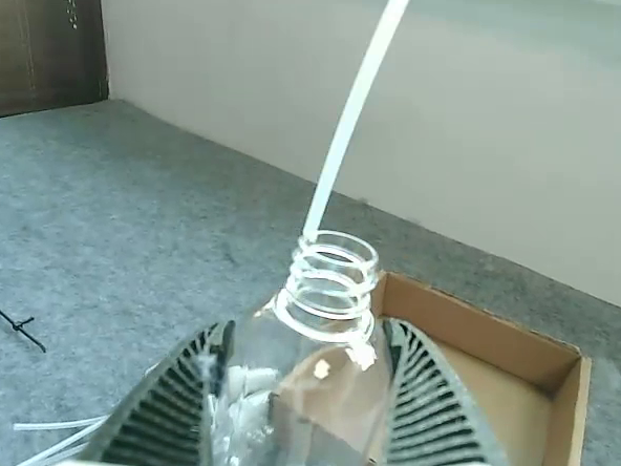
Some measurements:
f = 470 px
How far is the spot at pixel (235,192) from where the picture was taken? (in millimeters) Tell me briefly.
Its depth is about 528 mm.
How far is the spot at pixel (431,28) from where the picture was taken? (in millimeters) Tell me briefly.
Its depth is about 434 mm.
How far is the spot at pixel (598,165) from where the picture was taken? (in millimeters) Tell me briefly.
Its depth is about 400 mm.
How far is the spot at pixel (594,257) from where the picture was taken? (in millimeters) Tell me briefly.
Its depth is about 428 mm.
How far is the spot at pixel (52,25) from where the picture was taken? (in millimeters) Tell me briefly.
Its depth is about 643 mm.
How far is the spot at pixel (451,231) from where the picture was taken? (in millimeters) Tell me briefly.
Its depth is about 496 mm.
